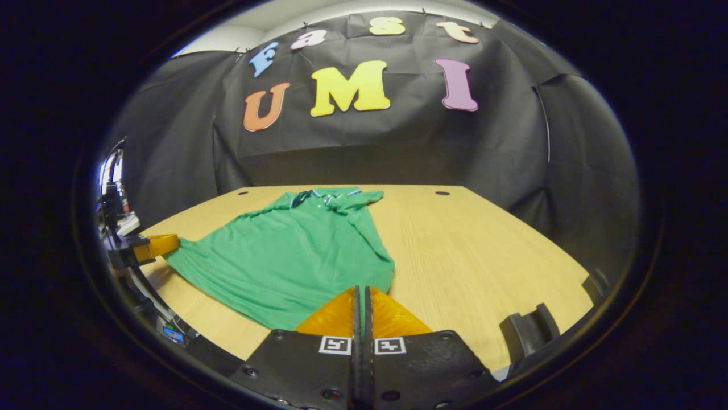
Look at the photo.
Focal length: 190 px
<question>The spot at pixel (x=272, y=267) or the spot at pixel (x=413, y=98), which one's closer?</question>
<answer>the spot at pixel (x=272, y=267)</answer>
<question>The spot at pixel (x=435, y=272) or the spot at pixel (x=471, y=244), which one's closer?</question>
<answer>the spot at pixel (x=435, y=272)</answer>
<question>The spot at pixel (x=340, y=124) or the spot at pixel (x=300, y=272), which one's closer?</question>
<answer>the spot at pixel (x=300, y=272)</answer>
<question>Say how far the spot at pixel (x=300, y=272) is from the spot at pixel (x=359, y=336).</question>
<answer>Close to 200mm.</answer>
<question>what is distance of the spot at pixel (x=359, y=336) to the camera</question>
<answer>Approximately 74mm.</answer>
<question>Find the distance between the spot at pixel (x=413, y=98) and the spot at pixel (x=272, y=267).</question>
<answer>Estimated: 761mm.</answer>
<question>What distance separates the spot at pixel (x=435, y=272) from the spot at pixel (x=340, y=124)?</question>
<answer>I get 699mm.</answer>
